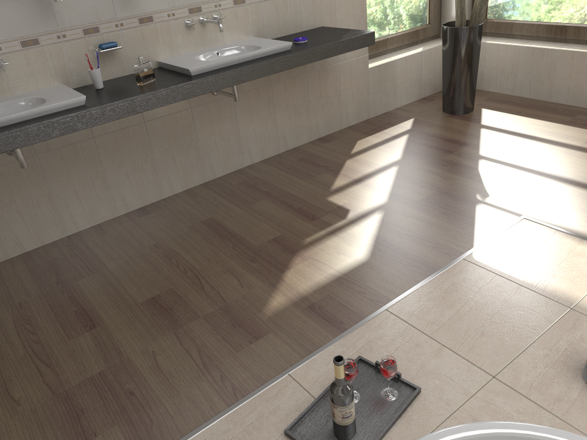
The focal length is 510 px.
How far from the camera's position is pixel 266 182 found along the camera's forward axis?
3.24 m

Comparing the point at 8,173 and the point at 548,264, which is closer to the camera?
the point at 548,264

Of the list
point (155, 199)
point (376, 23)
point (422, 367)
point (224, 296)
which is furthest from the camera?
point (376, 23)

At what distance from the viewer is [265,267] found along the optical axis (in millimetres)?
2414

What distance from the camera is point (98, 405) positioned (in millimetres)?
1785

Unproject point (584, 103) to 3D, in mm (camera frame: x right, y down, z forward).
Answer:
(2159, -864, 3766)

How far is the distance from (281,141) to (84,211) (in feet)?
4.64

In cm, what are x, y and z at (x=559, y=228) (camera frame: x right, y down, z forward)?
(127, 4, 243)

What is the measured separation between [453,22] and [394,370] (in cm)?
311

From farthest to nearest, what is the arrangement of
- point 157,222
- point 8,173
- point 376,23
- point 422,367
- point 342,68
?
point 376,23
point 342,68
point 157,222
point 8,173
point 422,367

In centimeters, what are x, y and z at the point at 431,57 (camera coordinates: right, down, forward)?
(116, -137, 429)

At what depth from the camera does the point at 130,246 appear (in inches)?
107

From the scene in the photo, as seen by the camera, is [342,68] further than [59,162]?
Yes

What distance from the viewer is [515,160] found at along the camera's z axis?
3.13 metres

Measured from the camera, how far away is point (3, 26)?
2.38 m

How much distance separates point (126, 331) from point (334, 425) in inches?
40.0

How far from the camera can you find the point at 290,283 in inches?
89.9

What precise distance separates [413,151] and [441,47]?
4.67 ft

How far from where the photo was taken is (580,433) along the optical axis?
4.90 ft

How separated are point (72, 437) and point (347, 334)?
1016 mm

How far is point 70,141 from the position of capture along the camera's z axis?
2.74 meters

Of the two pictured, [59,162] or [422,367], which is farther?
[59,162]

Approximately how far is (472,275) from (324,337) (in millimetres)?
727
